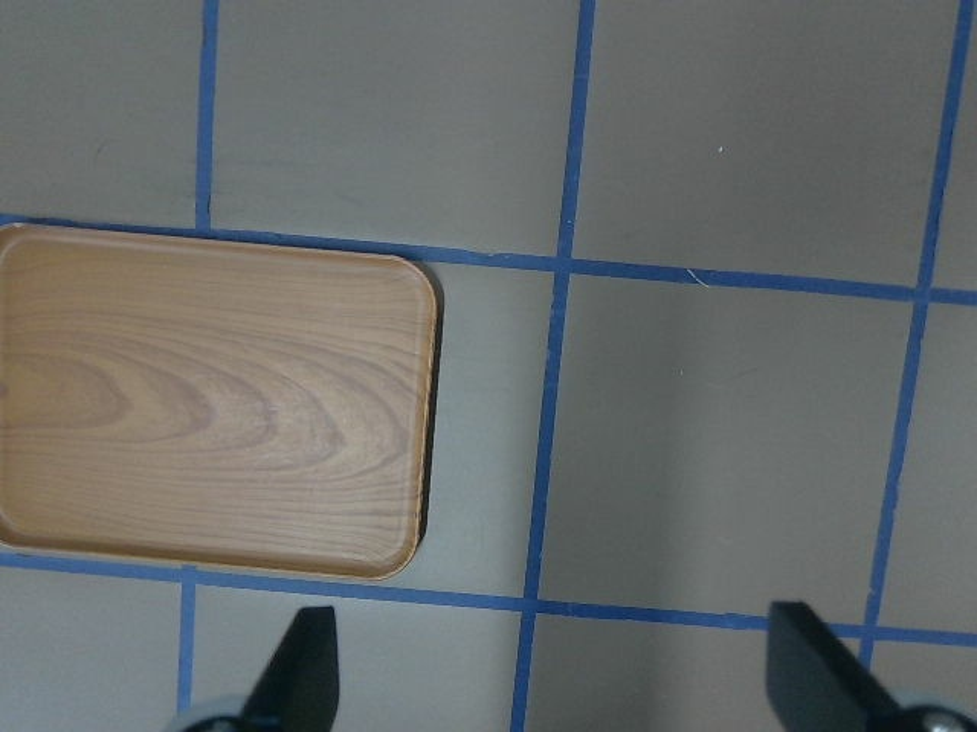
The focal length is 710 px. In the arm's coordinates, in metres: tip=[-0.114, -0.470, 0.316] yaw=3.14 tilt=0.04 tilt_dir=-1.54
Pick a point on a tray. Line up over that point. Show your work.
Tray: pixel (216, 403)
Spot straight below the gripper: (515, 419)
Offset right in the image ≈ -0.206 m
Offset up in the image ≈ 0.017 m
Image right, in the arm's axes = (cos(yaw), sin(yaw)) = (cos(3.14), sin(3.14)) = (-1.000, 0.002)
Image up, in the arm's axes = (-sin(yaw), cos(yaw)) = (-0.002, -1.000)
Move = offset right · image right + offset up · image up = -0.206 · (-1.000, 0.002) + 0.017 · (-0.002, -1.000) = (0.206, -0.017) m
Target = tip + move = (-0.114, -0.470) + (0.206, -0.017) = (0.092, -0.487) m
Length of the move = √(0.206² + (-0.017)²) = 0.207 m
Already lined up (within 0.02 m)? 0.207 ≥ 0.02, so no
